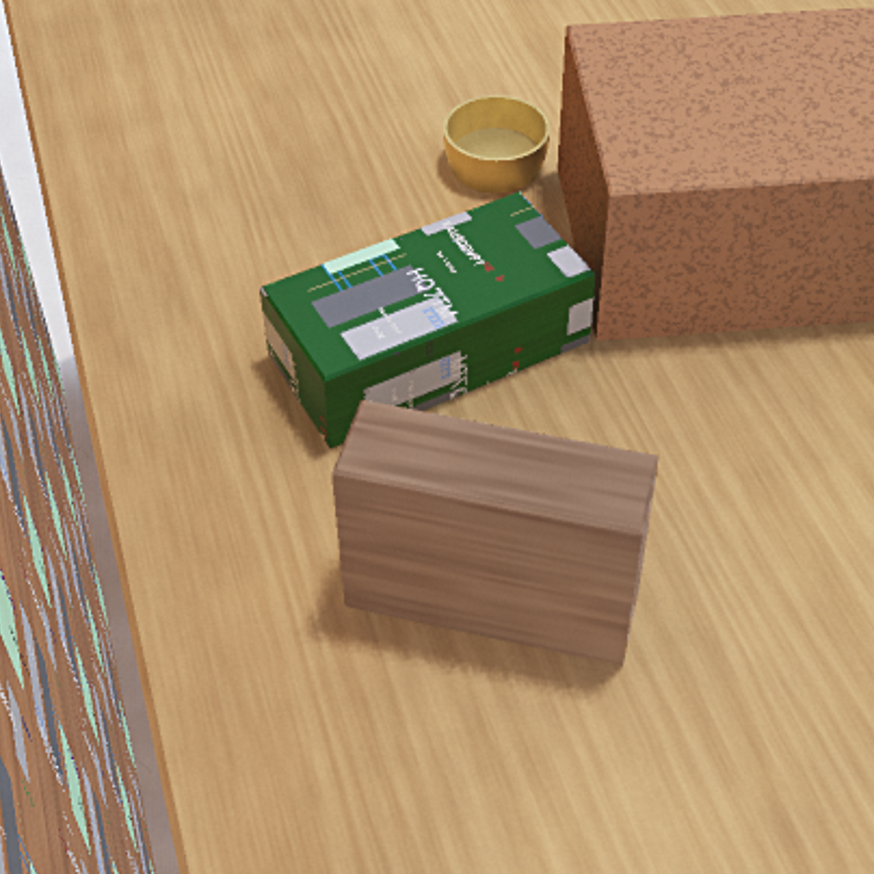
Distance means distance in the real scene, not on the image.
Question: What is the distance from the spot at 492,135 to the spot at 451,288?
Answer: 9.7 centimeters

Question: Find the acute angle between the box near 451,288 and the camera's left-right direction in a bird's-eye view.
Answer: 29°

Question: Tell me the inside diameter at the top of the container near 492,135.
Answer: 3.0 centimeters

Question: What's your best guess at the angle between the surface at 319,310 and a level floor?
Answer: 0°

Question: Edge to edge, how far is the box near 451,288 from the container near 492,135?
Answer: 2.8 centimeters

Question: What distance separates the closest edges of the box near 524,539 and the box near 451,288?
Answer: 2.9 centimeters

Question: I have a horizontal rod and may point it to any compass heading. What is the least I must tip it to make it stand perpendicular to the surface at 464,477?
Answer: 90°

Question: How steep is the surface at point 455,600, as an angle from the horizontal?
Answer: 90°

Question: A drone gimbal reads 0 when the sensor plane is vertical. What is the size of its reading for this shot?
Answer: 49°

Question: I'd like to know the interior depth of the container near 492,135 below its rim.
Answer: 1.1 centimeters

